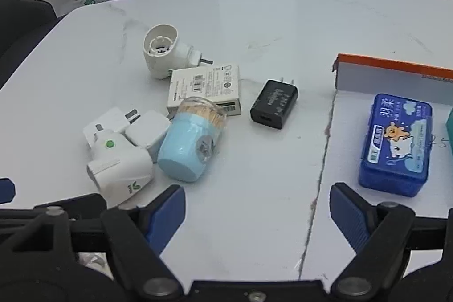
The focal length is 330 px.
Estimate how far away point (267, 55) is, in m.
0.41
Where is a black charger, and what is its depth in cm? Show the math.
Location: (276, 100)
Opposite edges: (263, 124), (285, 83)
Size in pixels = √((285 − 263)² + (124 − 83)²) = 47 px
True size ≈ 4.9 cm
Distance from the camera = focal length × true size ÷ size in pixels = 330 × 4.9 ÷ 47 = 34.4 cm
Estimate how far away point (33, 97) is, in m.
0.42
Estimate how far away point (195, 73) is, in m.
0.37
